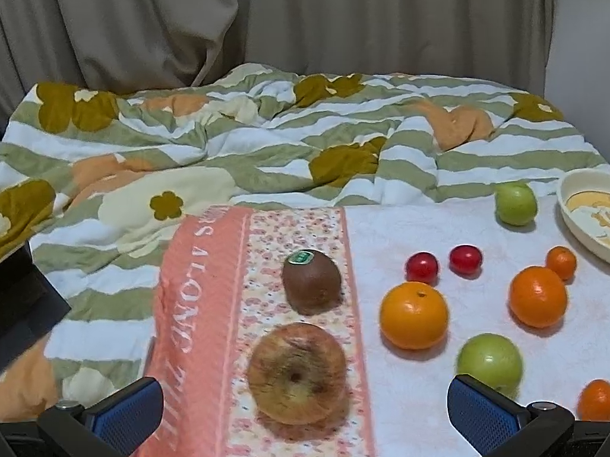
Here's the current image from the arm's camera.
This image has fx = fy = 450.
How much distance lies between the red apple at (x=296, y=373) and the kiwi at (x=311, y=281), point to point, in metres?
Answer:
0.116 m
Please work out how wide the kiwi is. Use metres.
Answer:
0.053 m
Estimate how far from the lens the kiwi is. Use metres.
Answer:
0.389 m
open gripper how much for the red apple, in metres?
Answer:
0.069 m
